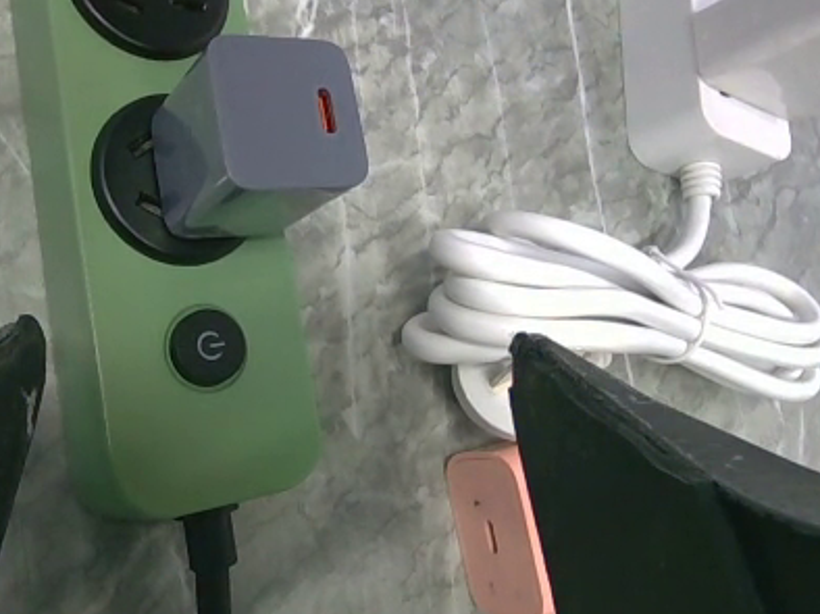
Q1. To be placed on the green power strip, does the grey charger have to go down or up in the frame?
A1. down

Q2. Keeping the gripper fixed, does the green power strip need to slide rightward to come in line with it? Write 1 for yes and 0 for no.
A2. 1

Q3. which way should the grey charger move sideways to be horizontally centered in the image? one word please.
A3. right

